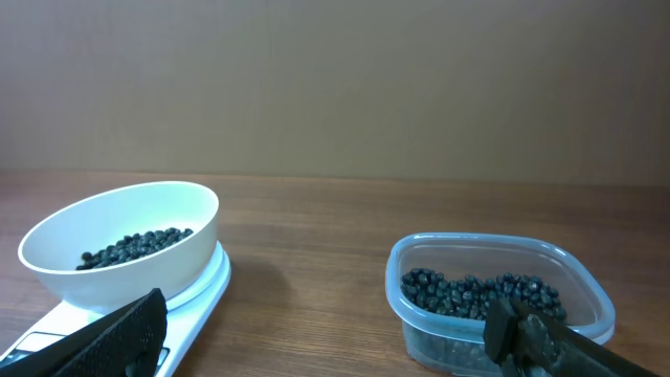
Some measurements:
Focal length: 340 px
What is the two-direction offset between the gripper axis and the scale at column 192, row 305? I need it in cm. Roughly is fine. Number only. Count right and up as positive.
[-14, -17]
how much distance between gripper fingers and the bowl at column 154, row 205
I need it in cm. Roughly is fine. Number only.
37
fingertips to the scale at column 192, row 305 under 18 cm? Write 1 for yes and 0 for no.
0
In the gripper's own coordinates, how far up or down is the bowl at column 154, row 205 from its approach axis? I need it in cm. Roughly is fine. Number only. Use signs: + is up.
-11
